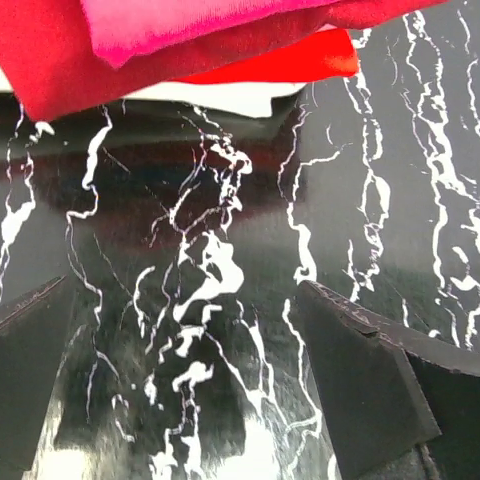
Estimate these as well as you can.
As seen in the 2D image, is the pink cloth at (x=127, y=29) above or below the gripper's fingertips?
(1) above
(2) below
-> 1
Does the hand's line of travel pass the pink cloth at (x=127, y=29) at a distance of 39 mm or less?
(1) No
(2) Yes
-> 1
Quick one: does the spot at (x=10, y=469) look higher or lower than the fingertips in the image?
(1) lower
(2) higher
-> 1
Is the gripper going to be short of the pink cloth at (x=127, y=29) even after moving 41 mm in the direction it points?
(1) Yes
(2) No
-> 1
